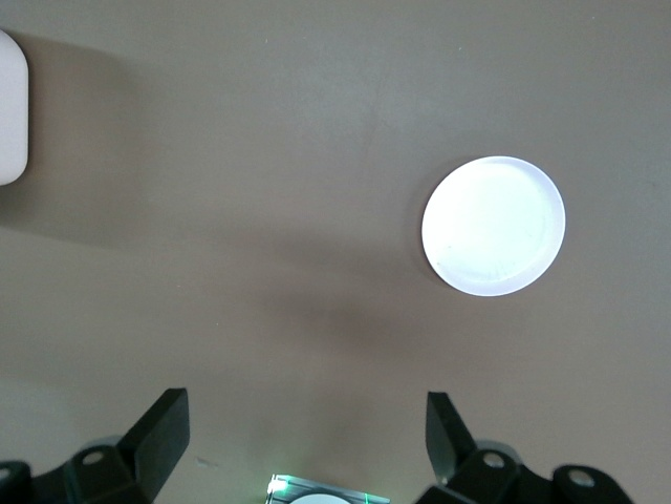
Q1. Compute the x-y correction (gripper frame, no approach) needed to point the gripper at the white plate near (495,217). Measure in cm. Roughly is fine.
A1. The sideways and vertical offset from the gripper's axis to the white plate near (495,217) is 22 cm right and 6 cm up.

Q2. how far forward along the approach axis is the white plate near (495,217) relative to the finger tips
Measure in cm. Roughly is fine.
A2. That'd be 38 cm.

